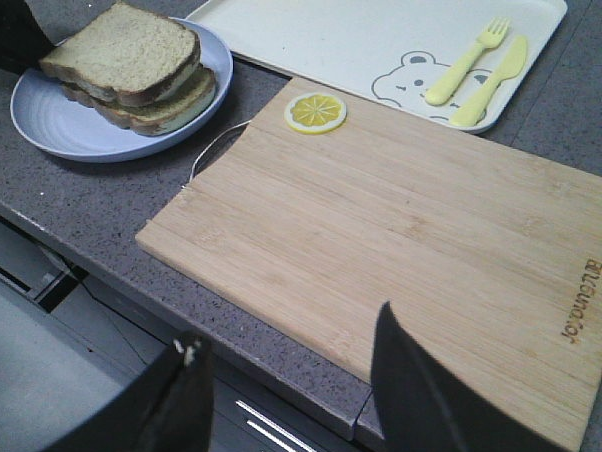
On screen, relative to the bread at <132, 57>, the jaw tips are lower.
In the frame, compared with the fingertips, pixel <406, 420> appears lower.
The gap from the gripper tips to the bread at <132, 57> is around 435 millimeters.
